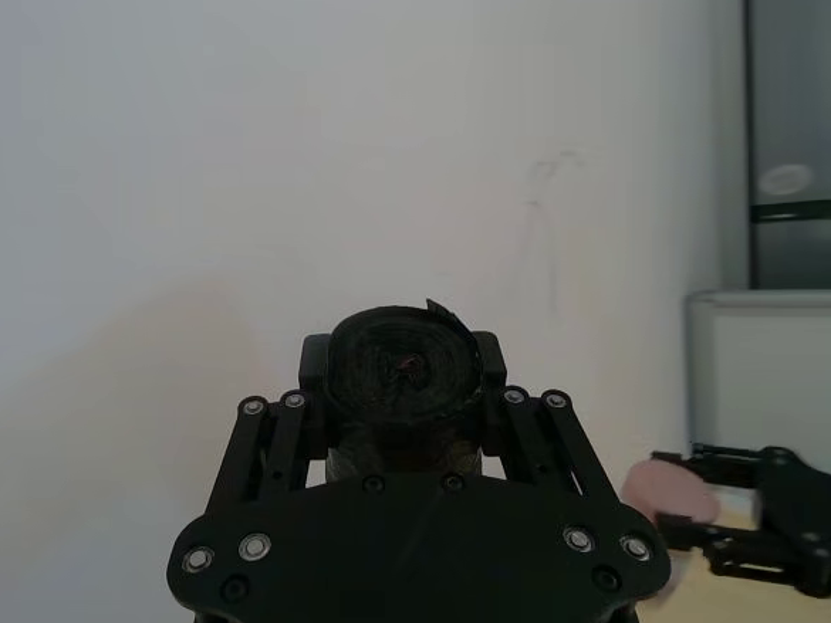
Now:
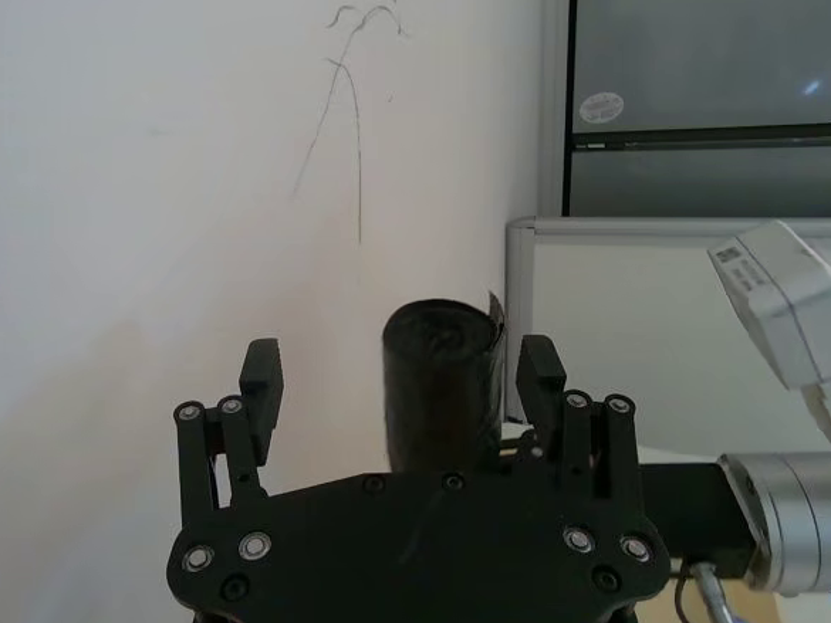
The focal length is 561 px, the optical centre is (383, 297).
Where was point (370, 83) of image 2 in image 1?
[556, 210]
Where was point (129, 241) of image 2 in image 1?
hidden
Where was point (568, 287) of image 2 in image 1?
[752, 360]
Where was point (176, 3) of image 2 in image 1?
[446, 198]
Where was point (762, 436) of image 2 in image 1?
out of view
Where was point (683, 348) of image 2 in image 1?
out of view
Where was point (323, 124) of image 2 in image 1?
[524, 246]
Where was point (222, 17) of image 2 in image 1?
[468, 198]
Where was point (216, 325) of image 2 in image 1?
hidden
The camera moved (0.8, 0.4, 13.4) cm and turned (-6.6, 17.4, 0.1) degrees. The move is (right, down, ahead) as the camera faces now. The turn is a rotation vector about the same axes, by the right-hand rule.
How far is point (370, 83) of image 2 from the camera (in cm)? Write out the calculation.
Same point in image 1: (556, 210)
Lens distortion: small
Corrected for the turn = (556, 210) rotated by (6.6, -17.4, -0.1) degrees = (382, 147)
Parallax in y = 147 - 83 = 64 px
Pixels from centre = 147 - 297 = -150 px
Depth = (focal length * move down - pixels from centre * move ahead) / parallax = (561 * 0.4 - (-150) * 13.4) / 64 = (224.4 - (-2010)) / 64 = 2234.4 / 64 = 34.9 cm
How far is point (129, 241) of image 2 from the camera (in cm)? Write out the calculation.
Same point in image 1: hidden, so can't triangulate
Estimated depth ~ 19.1 cm
